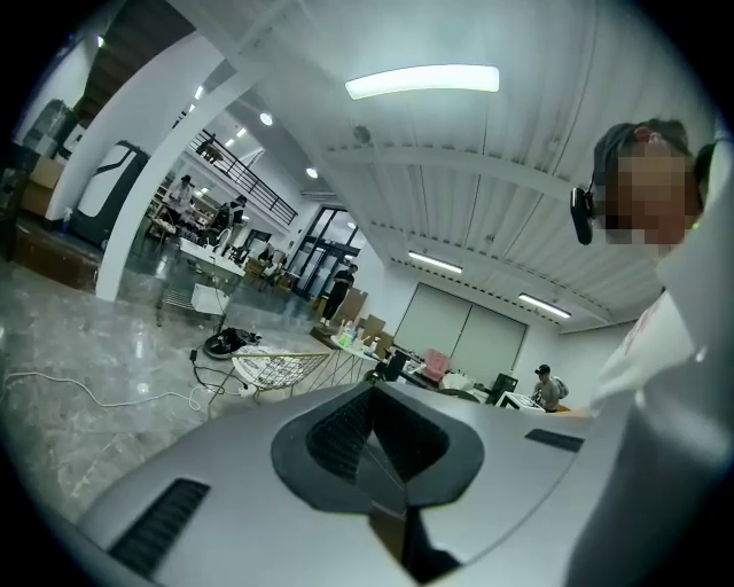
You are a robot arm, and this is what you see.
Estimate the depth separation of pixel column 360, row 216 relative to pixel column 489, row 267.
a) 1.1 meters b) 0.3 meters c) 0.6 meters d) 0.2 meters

c

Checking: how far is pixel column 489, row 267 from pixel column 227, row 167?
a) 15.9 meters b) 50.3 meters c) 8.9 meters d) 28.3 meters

c

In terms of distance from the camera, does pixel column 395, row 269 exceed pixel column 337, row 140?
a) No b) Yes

b

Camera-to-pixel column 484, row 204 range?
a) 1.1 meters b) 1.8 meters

b

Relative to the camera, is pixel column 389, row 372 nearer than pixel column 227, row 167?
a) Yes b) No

a

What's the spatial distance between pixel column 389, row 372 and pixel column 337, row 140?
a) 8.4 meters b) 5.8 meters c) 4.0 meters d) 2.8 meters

d

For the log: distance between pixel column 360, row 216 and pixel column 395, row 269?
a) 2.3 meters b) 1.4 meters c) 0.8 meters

a

